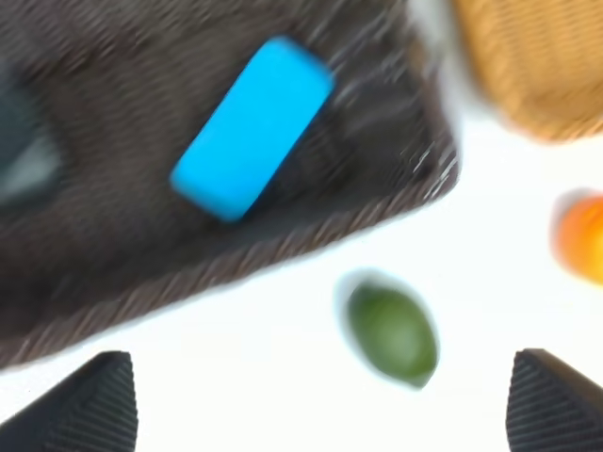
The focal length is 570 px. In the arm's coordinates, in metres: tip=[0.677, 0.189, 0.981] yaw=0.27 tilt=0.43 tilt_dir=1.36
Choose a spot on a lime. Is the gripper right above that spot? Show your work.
Lime: pixel (393, 333)
Where the gripper would land: (245, 284)
Gap right in the picture ≈ 0.095 m
Gap up in the picture ≈ -0.040 m
Picture right, in the arm's axes = (cos(yaw), sin(yaw)) = (cos(0.27), sin(0.27)) = (0.964, 0.267)
Picture up, in the arm's axes = (-sin(yaw), cos(yaw)) = (-0.267, 0.964)
Move = gap right × picture right + gap up × picture up = 0.095 × (0.964, 0.267) + (-0.040) × (-0.267, 0.964) = (0.102, -0.013) m
Target = tip + move = (0.677, 0.189) + (0.102, -0.013) = (0.779, 0.176) m
Length of the move = √(0.102² + (-0.013)²) = 0.103 m
Lined up (within 0.02 m)? 0.103 ≥ 0.02, so no
